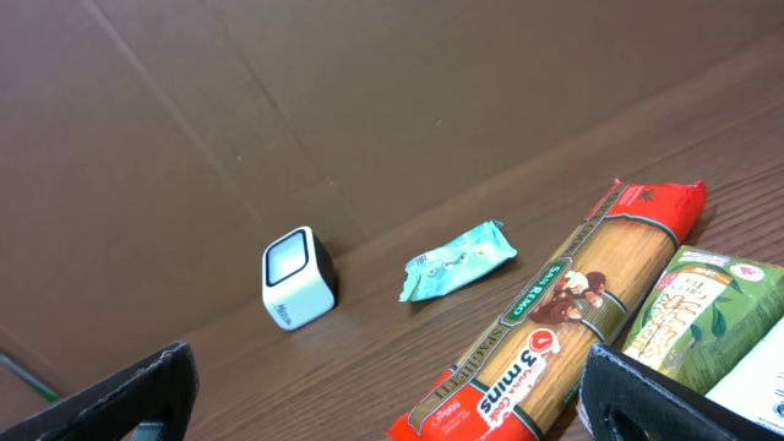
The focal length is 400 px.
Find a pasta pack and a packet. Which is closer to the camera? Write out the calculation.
Pasta pack: pixel (496, 398), depth ≈ 25.5 cm
Packet: pixel (442, 270), depth ≈ 43.7 cm
Compare the depths: 25.5 < 43.7
Closer to the camera: pasta pack
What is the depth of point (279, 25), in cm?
55.3
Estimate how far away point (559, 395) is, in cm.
24.9
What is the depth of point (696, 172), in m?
0.383
